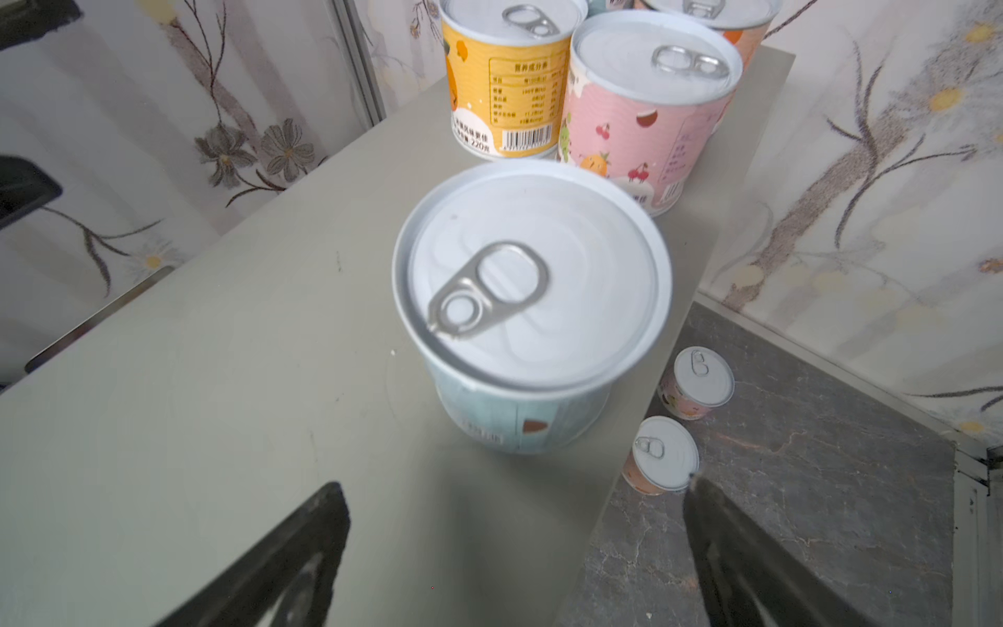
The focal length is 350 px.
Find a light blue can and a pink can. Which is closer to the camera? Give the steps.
Light blue can: at (534, 268), depth ≈ 9.9 cm
Pink can: at (656, 70), depth ≈ 15.4 cm
Depths: 9.9 < 15.4
Closer to the camera: light blue can
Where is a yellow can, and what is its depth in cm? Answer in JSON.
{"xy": [506, 42], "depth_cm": 16.2}
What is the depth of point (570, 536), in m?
0.118
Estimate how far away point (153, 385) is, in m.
0.139
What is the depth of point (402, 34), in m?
0.634
